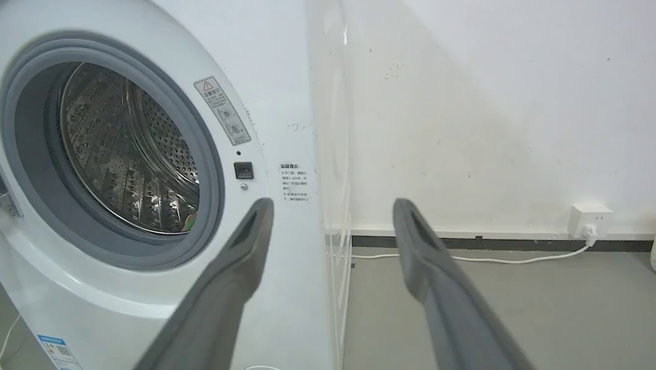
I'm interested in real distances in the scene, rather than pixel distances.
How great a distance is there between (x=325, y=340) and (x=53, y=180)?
1.649 feet

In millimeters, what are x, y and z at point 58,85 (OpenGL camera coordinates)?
(-400, 147, -430)

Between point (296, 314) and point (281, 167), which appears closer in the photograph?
point (281, 167)

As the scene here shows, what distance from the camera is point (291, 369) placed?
48.6 centimetres

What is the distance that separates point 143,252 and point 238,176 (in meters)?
0.24

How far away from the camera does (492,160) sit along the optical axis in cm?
83.9

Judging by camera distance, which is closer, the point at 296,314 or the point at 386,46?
the point at 296,314

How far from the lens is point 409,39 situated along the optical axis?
0.75 meters

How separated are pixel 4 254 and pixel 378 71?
0.85 meters

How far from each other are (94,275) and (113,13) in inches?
16.33

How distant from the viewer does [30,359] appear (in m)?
0.68

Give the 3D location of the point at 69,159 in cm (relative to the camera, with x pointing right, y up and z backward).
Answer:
(-44.3, 4.4, -49.9)

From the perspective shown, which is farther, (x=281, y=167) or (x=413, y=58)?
(x=413, y=58)

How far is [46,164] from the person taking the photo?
0.46 metres

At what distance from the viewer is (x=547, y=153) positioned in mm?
814

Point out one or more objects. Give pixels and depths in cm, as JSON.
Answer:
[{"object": "socket", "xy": [589, 220], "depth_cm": 84.1}]

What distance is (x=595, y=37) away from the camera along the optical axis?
69.3 cm

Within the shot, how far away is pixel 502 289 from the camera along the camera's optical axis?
79.8 cm
